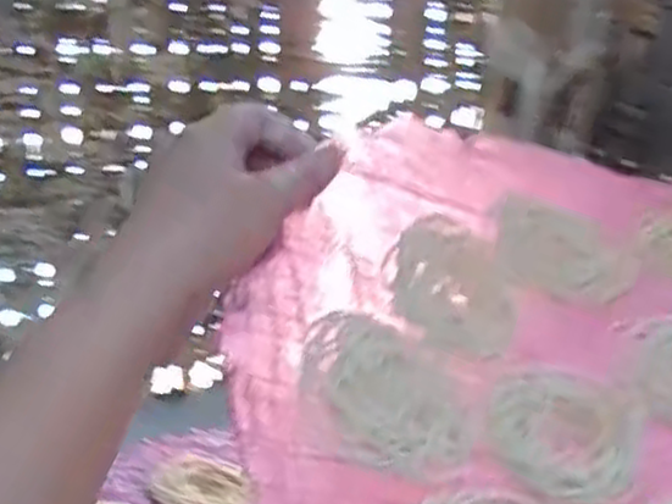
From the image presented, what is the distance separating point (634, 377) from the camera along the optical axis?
0.403 meters

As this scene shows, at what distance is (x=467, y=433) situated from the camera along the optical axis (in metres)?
0.368

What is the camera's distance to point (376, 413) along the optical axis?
1.166 feet

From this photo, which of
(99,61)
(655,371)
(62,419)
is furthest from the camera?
(99,61)

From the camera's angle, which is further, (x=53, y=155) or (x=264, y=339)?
(x=53, y=155)

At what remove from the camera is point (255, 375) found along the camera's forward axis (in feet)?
1.106

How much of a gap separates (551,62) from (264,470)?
723 millimetres

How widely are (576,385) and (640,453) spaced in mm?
43

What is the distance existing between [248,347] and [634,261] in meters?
0.226

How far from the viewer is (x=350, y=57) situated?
0.924 metres

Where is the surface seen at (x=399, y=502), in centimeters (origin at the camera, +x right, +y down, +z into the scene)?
(2.3, 9.1, 33.4)

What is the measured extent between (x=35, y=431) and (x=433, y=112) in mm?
737

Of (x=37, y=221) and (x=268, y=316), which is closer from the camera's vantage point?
(x=268, y=316)

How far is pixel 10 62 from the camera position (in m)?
0.753

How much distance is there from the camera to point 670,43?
0.895 metres

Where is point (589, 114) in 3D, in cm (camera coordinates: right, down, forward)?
(25.9, -14.1, 95.5)

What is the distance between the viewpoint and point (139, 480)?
0.630 metres

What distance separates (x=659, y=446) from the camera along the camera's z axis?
36.8cm

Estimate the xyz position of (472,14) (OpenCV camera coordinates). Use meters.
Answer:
(0.144, -0.251, 0.981)

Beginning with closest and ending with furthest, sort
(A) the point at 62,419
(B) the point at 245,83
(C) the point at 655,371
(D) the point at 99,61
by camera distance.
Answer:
(A) the point at 62,419, (C) the point at 655,371, (D) the point at 99,61, (B) the point at 245,83

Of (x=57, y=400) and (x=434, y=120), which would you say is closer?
(x=57, y=400)

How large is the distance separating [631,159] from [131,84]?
508mm

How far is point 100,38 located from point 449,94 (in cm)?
37.9
